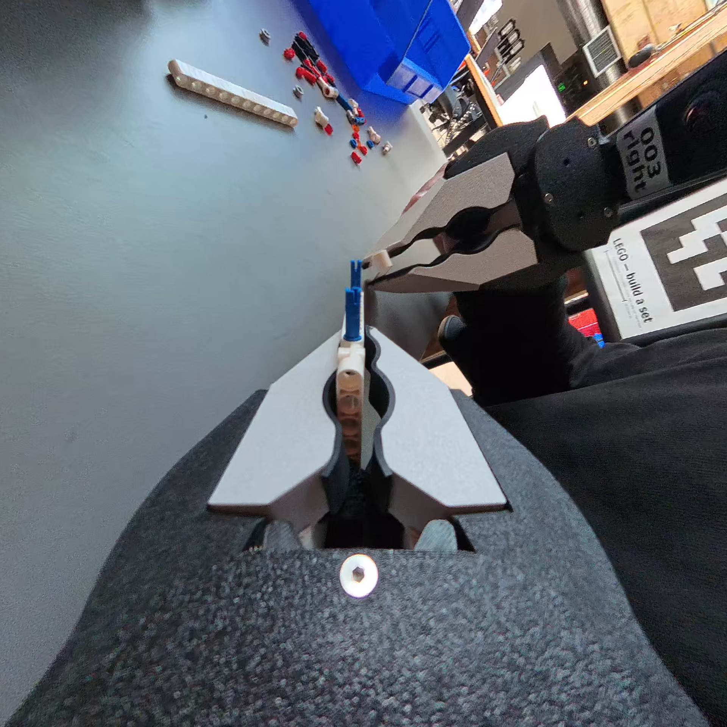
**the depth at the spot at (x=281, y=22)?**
26.6cm

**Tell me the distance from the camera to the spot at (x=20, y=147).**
10.1cm

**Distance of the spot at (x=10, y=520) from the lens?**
7.4cm

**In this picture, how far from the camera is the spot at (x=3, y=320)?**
8.5cm

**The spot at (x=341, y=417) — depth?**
10.0cm

